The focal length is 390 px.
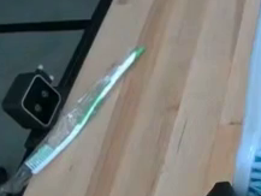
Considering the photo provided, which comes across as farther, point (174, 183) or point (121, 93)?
point (121, 93)

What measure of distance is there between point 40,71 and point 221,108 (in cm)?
19.9

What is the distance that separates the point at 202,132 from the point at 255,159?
0.918 feet

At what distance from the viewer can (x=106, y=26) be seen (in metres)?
0.532

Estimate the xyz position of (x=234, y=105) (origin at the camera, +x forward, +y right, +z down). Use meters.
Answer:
(0.380, 0.102, 0.007)

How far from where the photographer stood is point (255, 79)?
0.099 meters

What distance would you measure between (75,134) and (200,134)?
0.447 feet

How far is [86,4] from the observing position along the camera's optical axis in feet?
7.102

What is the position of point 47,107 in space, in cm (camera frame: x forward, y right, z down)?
(44.8, -8.6, 1.2)

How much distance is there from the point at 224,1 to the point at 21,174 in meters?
0.301

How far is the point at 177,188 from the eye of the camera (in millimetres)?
349

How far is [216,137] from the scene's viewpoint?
0.365 m

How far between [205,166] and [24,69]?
1.763m

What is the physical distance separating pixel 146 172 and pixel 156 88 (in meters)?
0.102

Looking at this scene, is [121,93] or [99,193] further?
[121,93]

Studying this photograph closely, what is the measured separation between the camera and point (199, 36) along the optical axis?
457 mm

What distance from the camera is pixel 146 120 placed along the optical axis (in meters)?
0.411

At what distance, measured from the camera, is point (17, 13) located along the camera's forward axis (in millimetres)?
2352

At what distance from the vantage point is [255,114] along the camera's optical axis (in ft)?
0.324

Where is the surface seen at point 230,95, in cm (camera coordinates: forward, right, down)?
(38.9, 10.1, -0.3)
